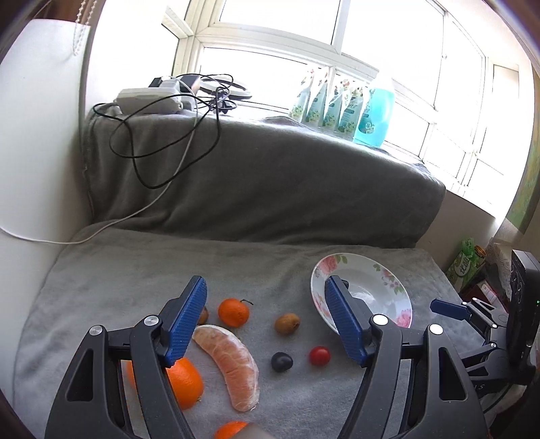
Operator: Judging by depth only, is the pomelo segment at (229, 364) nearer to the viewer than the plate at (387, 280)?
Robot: Yep
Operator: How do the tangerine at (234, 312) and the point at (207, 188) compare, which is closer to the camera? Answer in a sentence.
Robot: The tangerine at (234, 312) is nearer.
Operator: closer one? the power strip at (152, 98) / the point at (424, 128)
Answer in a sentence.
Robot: The power strip at (152, 98) is closer.
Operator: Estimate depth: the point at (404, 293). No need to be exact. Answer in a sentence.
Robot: That's 11 inches.
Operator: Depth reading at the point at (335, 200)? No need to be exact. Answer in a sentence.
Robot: It's about 15 inches away.
